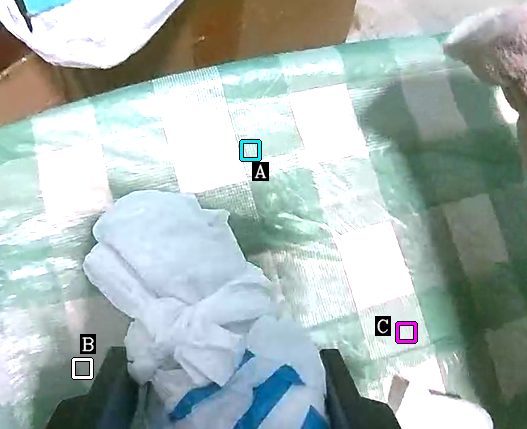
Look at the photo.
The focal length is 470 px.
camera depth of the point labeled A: 0.207 m
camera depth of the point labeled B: 0.166 m
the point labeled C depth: 0.195 m
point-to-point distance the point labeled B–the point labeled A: 0.118 m
